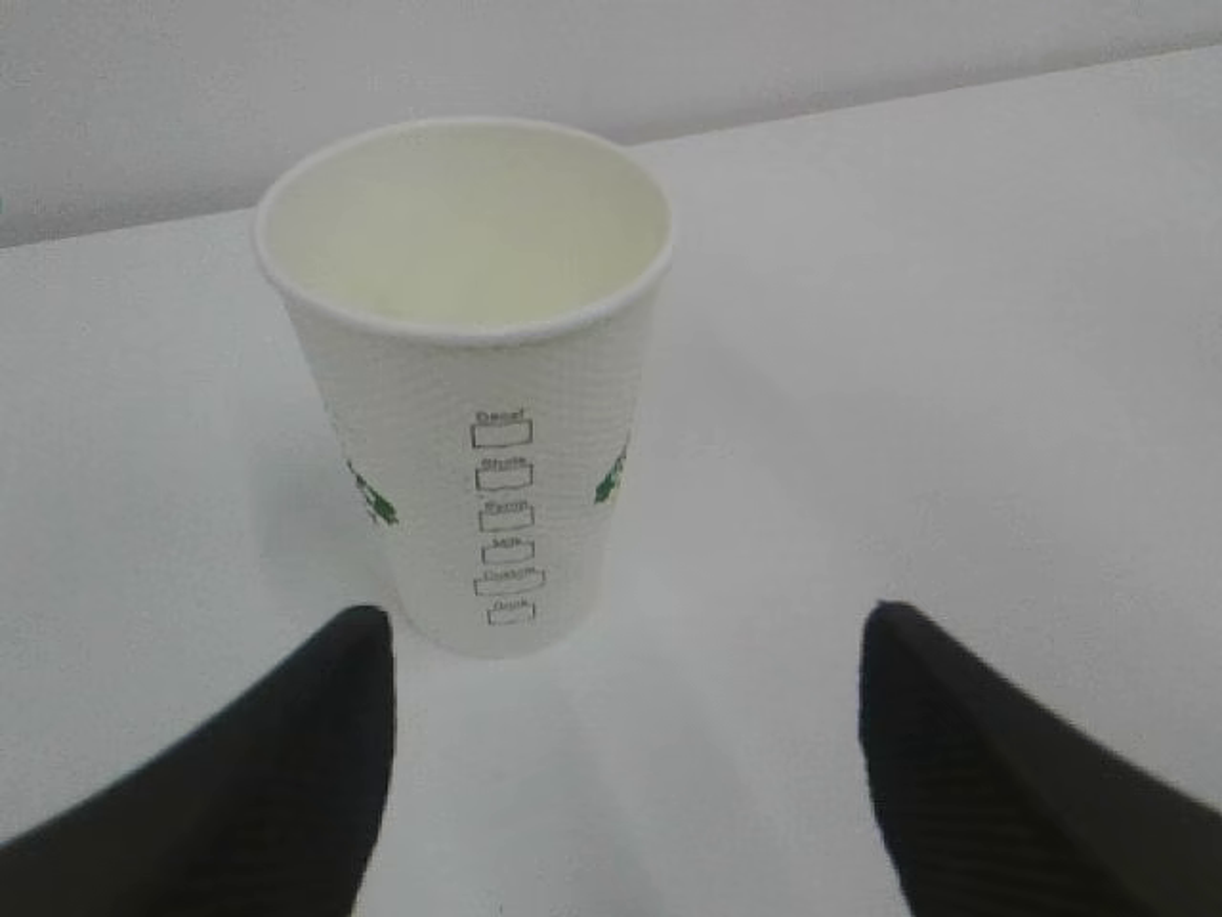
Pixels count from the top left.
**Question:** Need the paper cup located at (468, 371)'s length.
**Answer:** ~11.9 cm

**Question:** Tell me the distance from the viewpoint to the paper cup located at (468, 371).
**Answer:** ~17.1 cm

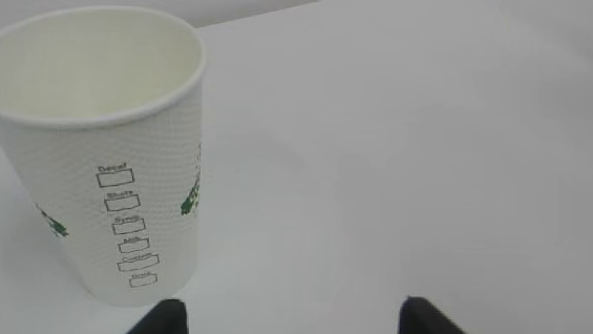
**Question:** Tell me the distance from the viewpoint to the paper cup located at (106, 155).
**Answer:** ~17.6 cm

